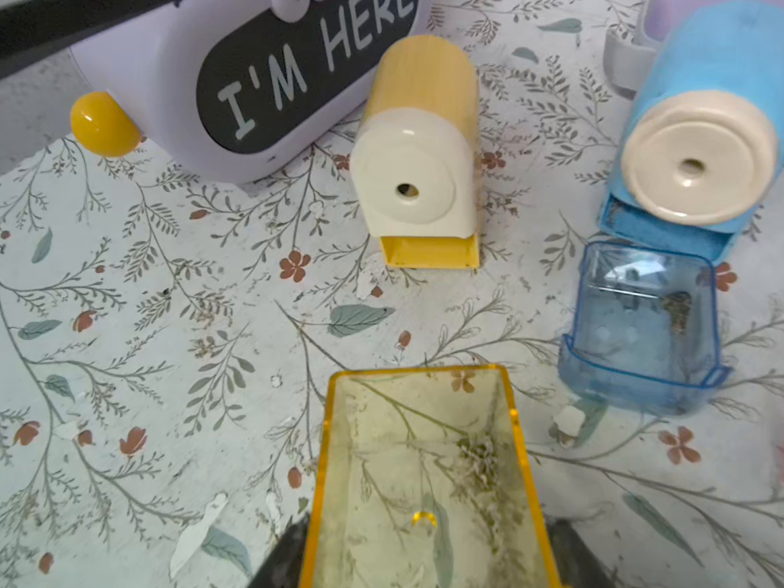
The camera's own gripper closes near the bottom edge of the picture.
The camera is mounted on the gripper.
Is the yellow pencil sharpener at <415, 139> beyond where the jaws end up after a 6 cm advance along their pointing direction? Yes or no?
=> yes
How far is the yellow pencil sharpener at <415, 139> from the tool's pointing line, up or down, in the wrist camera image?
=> 6.4 cm up
